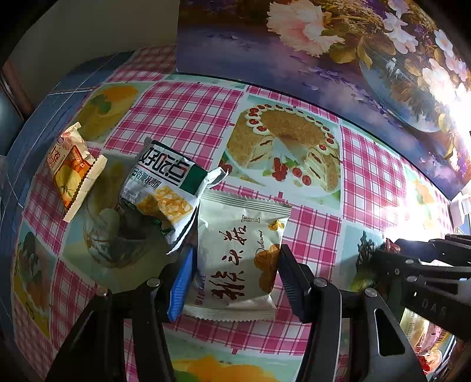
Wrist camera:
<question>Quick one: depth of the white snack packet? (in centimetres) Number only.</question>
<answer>12.0</answer>
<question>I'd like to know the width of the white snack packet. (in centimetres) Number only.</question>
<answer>5.2</answer>
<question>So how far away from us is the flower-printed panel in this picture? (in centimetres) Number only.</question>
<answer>15.2</answer>
